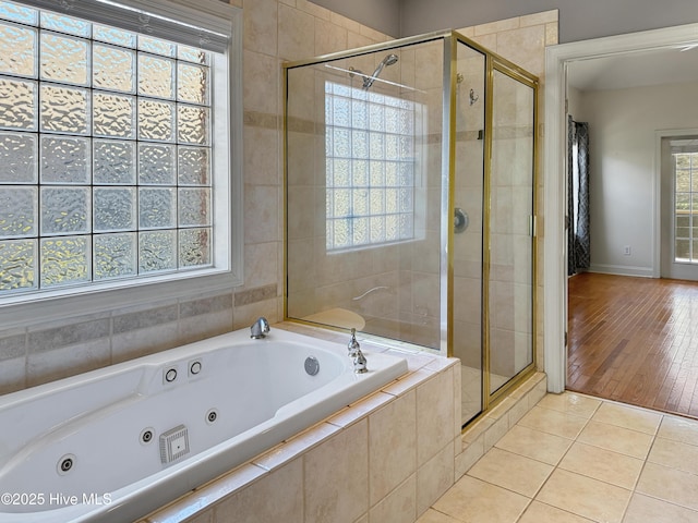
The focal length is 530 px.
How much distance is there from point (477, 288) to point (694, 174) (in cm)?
615

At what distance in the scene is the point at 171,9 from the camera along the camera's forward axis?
2088 millimetres

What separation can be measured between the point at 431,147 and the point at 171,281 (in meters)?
1.32

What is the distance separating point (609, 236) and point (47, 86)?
7.48 meters

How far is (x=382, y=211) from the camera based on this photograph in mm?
2818

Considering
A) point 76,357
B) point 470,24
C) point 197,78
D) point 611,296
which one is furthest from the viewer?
point 611,296

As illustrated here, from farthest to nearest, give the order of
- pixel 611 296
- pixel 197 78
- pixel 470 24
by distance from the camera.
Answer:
pixel 611 296 → pixel 470 24 → pixel 197 78

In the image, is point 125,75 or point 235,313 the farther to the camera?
point 235,313

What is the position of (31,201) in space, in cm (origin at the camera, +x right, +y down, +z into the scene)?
(-112, -21, 185)

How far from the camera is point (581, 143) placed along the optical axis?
24.2 ft

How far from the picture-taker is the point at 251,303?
102 inches

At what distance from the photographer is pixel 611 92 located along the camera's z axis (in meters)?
7.40

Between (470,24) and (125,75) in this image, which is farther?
(470,24)

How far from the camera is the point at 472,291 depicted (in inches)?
98.8

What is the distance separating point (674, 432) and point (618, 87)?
19.9 ft

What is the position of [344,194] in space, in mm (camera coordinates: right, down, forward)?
(-26, -354, 2775)

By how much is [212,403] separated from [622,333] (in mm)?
3836

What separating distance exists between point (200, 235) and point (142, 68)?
2.45ft

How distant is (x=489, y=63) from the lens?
8.34 ft

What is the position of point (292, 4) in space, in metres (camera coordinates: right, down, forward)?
(-0.29, -1.31, 2.68)

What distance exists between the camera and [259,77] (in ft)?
8.25

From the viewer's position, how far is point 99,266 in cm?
206

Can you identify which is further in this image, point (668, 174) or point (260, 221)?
point (668, 174)
